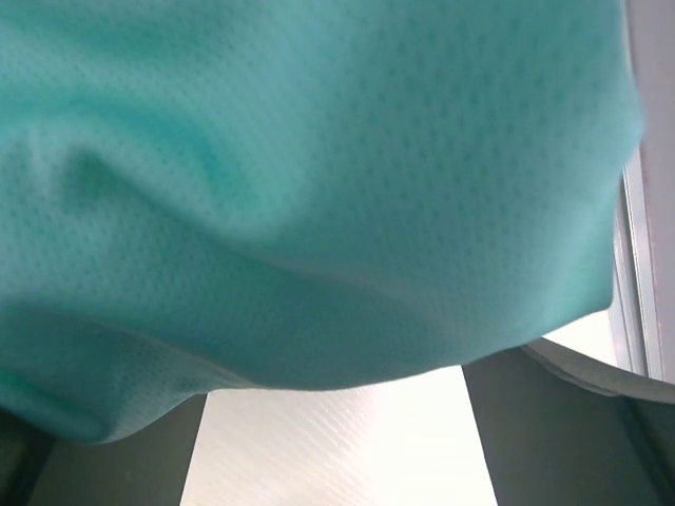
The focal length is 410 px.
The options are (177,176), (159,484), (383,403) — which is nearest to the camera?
(177,176)

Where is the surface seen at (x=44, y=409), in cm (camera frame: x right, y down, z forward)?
(-4.5, 2.3, 6.2)

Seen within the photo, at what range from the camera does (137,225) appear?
0.057 m

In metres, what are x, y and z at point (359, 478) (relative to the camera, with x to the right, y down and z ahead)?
(0.011, 0.113, 0.211)

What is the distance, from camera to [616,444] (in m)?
0.062

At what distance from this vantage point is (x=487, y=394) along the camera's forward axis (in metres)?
0.116

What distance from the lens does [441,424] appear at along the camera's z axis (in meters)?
0.202

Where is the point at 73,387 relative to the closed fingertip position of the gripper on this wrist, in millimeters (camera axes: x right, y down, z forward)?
(-44, 4, -80)

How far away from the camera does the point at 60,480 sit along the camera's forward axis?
67 mm

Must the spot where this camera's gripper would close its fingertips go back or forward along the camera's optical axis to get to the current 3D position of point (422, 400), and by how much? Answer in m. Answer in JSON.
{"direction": "forward", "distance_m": 0.042}

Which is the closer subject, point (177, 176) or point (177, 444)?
point (177, 176)

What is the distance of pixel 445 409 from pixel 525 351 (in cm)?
11.6

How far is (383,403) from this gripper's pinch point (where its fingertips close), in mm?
66

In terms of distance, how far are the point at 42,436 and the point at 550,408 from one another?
9.0 centimetres

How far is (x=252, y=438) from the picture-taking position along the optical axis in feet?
0.605

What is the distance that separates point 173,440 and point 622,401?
0.102m

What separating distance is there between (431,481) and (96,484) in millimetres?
194

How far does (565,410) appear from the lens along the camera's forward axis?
7.6cm

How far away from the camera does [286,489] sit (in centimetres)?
20.7

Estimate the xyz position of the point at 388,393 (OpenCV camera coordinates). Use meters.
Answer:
(0.023, 0.061, 0.187)

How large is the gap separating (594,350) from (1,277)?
0.802ft

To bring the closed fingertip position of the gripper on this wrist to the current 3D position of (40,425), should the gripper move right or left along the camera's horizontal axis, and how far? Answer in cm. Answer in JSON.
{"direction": "left", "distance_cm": 4.3}

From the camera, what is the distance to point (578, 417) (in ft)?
0.237

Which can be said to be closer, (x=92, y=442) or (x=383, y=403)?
(x=92, y=442)

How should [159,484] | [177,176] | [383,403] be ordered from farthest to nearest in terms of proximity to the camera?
[383,403] → [159,484] → [177,176]

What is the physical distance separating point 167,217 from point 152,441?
0.215ft

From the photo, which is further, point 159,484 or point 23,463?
point 159,484
